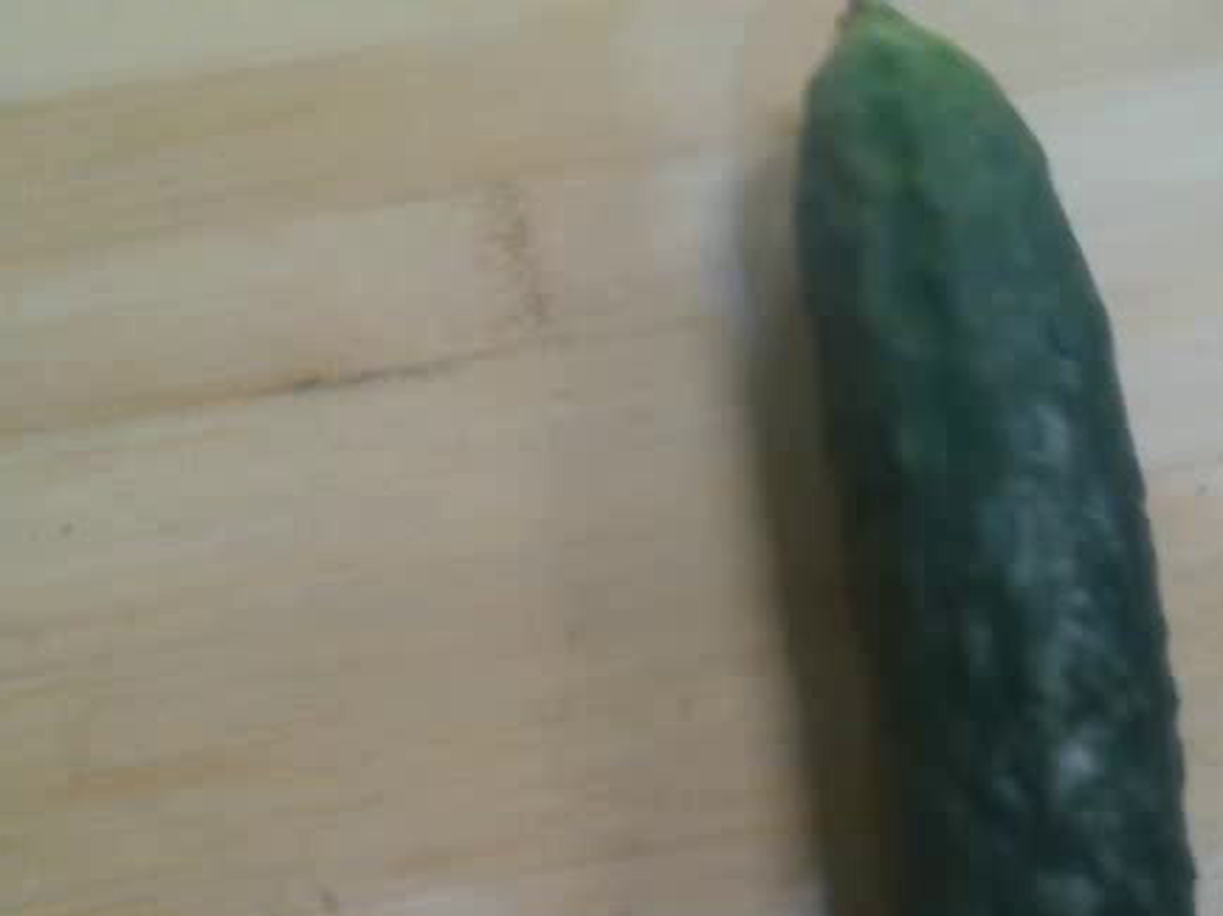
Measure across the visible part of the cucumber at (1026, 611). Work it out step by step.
Actual size ≈ 3.5 cm
Endpoints: (864, 632), (1160, 595)
Size in the image = √((1160 - 864)² + (632 - 595)²) = 298 px
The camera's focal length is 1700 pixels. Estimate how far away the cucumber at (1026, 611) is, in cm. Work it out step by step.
Distance = focal length · actual size / size in the image = 1700 · 3.5 / 298 = 20.0 cm
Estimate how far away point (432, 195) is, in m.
0.231
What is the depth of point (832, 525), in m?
0.227
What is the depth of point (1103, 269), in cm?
23.5
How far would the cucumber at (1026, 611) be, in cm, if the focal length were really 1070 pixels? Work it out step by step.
Distance = focal length · actual size / size in the image = 1070 · 3.5 / 298 = 12.6 cm
